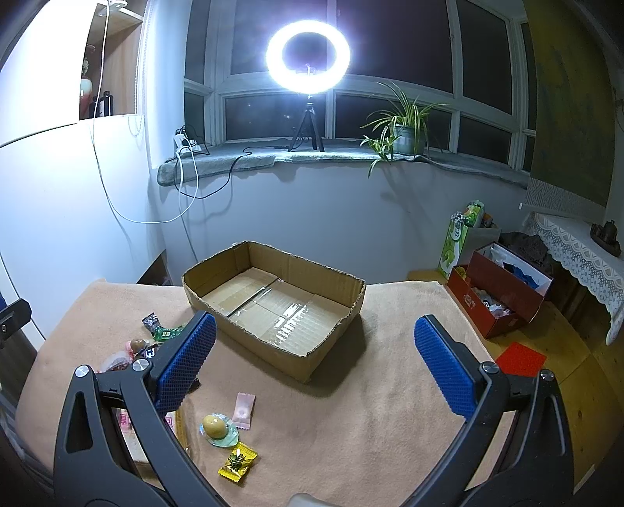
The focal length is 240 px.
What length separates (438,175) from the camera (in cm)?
74.0

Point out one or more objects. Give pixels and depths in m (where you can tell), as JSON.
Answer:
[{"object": "potted plant", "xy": [406, 125], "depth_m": 0.636}, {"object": "green bag", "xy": [460, 238], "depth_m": 0.762}, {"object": "pink candy", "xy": [244, 410], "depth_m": 0.223}, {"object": "yellow candy", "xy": [238, 462]}, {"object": "red box", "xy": [503, 293], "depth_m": 0.584}, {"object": "egg-shaped sweet", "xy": [217, 427], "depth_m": 0.188}]

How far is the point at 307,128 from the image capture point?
75.2cm

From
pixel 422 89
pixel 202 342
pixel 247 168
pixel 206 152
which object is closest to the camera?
pixel 202 342

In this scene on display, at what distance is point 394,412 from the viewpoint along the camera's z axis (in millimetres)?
222

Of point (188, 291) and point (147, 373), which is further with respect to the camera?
point (188, 291)

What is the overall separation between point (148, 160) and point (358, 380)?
2.903ft

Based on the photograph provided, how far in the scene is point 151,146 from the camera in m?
0.656

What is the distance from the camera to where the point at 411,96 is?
4.024ft

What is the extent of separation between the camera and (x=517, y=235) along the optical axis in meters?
0.774

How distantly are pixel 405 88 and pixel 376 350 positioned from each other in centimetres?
153.5

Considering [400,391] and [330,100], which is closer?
[400,391]

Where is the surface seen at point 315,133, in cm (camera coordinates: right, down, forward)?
(0.6, -37.0, 73.2)

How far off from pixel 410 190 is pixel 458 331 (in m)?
0.563

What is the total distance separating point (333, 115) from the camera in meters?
1.313

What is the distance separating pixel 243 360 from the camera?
29.4cm

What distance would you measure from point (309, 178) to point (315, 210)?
0.108 m

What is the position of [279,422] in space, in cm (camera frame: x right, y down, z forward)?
(-3.8, 19.8, 21.6)
